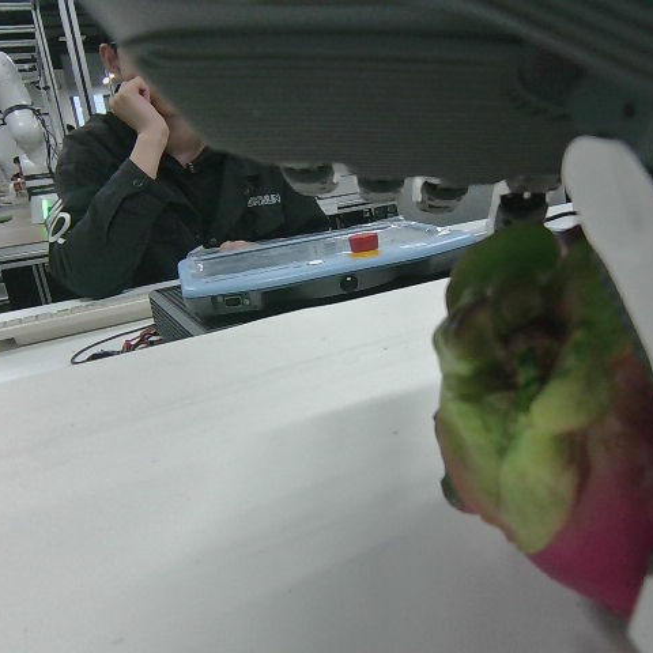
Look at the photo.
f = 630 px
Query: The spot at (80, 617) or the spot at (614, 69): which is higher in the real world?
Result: the spot at (614, 69)
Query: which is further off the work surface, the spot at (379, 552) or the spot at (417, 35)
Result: the spot at (417, 35)
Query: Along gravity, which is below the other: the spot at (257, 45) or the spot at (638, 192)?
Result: the spot at (638, 192)
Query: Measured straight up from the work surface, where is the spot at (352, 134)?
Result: 13.6 centimetres
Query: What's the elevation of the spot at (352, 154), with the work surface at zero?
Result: 13.3 centimetres
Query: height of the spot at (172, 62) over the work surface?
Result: 14.7 centimetres
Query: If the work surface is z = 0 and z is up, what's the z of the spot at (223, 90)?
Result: 14.4 centimetres
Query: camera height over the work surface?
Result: 13.8 centimetres
